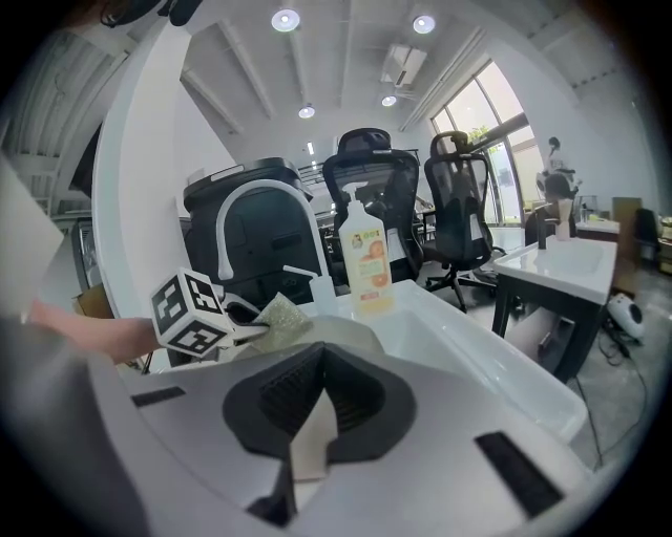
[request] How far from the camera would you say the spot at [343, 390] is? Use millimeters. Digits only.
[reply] 81
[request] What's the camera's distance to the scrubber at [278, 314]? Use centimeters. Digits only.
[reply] 28.9
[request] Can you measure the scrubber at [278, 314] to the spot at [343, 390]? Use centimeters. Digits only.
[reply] 23.4
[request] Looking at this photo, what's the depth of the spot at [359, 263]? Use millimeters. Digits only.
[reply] 337
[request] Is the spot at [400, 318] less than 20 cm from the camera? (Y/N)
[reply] N
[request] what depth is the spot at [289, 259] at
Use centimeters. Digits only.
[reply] 59.6
